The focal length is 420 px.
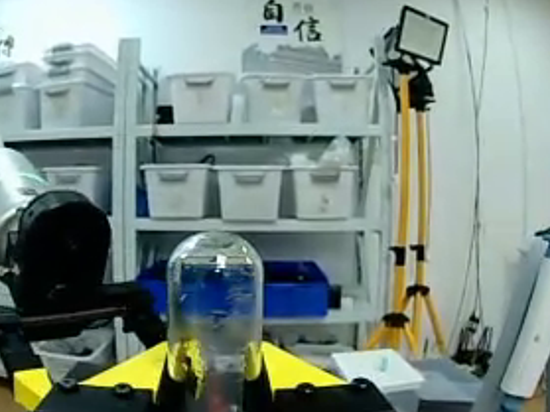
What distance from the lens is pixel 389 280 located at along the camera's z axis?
6.061 feet

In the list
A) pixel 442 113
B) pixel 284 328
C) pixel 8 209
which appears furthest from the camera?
pixel 442 113

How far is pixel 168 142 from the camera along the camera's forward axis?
2188 millimetres

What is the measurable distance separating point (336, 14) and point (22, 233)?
2.495 metres

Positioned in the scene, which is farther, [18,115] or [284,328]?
[284,328]

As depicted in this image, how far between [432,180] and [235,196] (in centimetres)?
131.6

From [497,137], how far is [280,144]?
1.481m

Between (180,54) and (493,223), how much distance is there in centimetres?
223.3

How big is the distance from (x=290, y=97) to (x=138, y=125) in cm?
70.5

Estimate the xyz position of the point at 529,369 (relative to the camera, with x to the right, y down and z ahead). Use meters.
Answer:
(0.187, 0.116, 0.242)

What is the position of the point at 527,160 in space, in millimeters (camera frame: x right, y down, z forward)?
(1751, -294, 2471)

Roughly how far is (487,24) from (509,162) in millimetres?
962

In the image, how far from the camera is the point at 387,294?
1.845 m

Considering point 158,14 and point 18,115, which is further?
point 158,14

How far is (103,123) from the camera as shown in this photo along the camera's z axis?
1964 mm

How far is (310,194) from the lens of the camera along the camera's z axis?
1.771m

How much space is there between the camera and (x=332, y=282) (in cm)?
237.4

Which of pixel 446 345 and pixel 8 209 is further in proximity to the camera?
pixel 446 345

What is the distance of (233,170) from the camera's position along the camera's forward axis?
1707mm

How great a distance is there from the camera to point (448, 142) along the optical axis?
2407mm

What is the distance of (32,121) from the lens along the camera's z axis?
179.2 cm

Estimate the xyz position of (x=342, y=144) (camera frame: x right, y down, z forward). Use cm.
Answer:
(27.6, -24.7, 167.4)

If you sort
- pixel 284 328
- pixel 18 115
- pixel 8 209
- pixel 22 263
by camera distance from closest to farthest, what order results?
pixel 22 263 < pixel 8 209 < pixel 18 115 < pixel 284 328
